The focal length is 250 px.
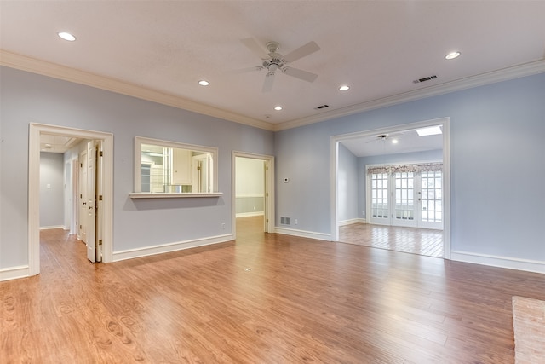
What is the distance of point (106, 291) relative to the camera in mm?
2926

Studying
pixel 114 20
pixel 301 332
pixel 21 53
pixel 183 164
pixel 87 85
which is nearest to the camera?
pixel 301 332

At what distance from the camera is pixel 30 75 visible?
11.3 feet

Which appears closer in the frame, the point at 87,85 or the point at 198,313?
the point at 198,313

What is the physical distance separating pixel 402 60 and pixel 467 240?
307 centimetres

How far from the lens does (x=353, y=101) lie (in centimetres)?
512

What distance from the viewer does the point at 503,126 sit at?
381 centimetres

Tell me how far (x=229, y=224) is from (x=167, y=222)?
148cm

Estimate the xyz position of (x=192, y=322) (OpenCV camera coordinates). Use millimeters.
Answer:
(-728, 1271, 2234)

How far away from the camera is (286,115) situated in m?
6.07

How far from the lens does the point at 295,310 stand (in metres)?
2.44

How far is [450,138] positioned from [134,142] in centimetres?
552

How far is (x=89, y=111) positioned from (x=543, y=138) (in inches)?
269

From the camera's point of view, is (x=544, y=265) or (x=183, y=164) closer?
(x=544, y=265)

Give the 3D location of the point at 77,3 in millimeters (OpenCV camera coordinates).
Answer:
(-1872, -1713, 2377)

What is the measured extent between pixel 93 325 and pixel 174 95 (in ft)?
12.8

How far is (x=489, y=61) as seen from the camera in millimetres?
3512

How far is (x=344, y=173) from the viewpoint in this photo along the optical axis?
8.65m

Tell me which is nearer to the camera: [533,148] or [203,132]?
[533,148]

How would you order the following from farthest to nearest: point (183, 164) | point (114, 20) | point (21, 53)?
point (183, 164) → point (21, 53) → point (114, 20)

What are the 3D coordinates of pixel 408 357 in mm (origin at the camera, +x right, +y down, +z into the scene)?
(962, 1242, 1749)

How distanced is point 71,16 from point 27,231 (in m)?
2.84

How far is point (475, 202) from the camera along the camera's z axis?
13.1ft
